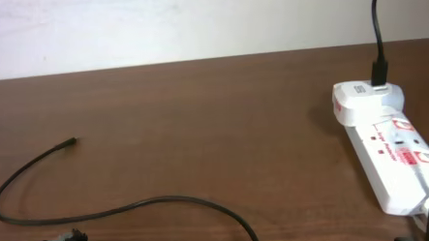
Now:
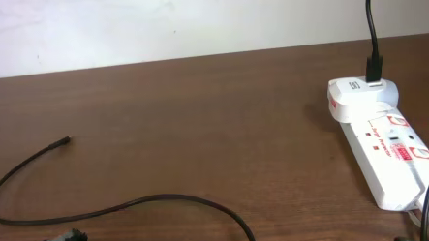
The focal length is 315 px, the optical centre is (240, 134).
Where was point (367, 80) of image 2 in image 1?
[372, 84]
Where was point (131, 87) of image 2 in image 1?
[136, 89]
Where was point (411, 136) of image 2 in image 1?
[416, 141]
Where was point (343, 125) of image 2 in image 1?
[348, 129]
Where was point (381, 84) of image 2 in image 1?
[386, 88]
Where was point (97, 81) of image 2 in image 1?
[103, 83]
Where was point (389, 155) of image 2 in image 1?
[394, 159]
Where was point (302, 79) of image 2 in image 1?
[307, 83]
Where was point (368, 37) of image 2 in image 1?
[374, 41]
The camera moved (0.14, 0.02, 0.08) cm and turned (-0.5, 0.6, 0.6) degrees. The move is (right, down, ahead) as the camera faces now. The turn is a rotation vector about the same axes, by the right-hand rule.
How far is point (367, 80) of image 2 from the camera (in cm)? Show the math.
Same point in image 1: (372, 84)
Lens distortion: small
With the camera's turn undone = (372, 84) rotated by (0.5, -0.6, -0.6) degrees = (368, 80)
Parallax in x = 368 - 367 = 1 px, too small to triangulate
Depth ≈ 34.8 cm
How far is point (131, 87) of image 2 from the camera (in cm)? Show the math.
Same point in image 1: (136, 89)
Lens distortion: small
With the camera's turn undone = (136, 89) rotated by (0.5, -0.6, -0.6) degrees = (132, 87)
Parallax in x = 132 - 131 = 1 px, too small to triangulate
Depth ≈ 52.3 cm
